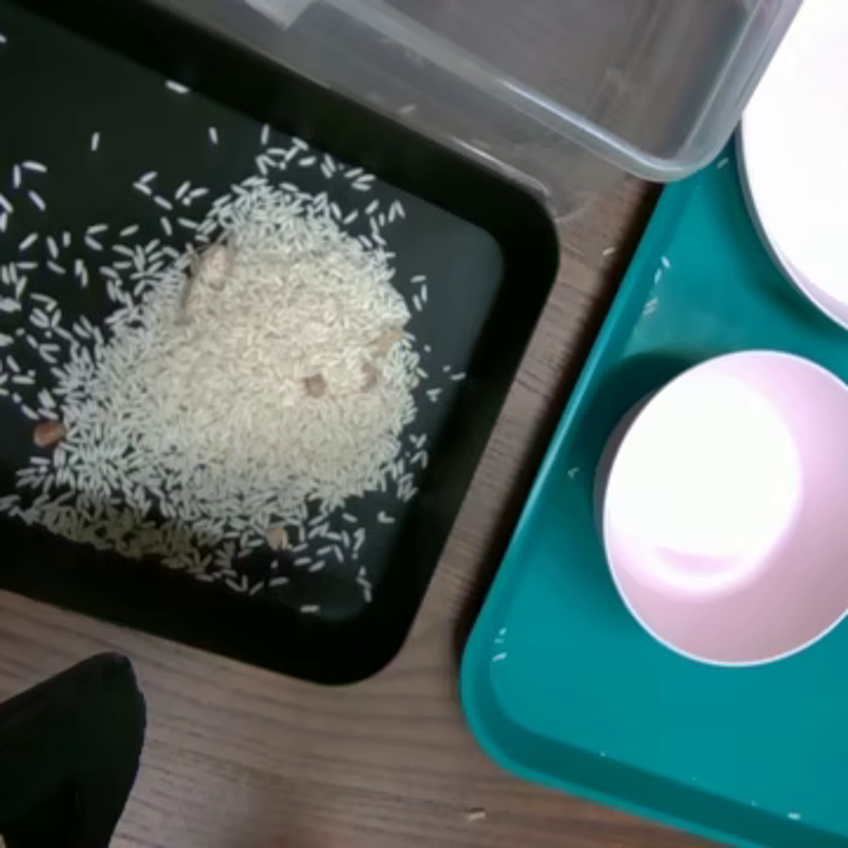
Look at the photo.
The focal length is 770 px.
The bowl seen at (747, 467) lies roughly 25 centimetres from the fingertips.
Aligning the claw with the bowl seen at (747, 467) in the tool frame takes 10 centimetres right and 9 centimetres down.
